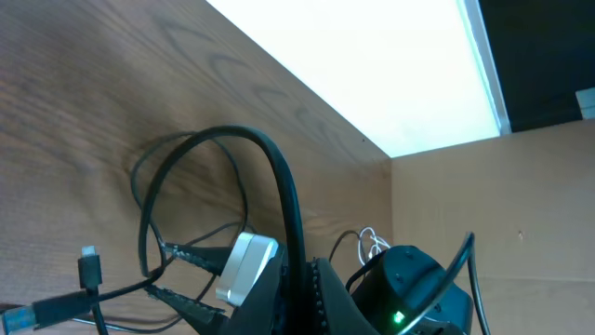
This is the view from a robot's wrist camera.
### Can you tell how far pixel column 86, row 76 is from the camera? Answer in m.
0.359 m.

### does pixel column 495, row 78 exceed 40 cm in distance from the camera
Yes.

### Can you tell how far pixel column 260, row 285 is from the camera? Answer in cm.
7.5 cm.

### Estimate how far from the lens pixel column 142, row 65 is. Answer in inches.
16.4 in.

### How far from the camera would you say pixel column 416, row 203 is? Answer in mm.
1021 mm.

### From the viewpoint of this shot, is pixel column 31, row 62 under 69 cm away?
Yes.

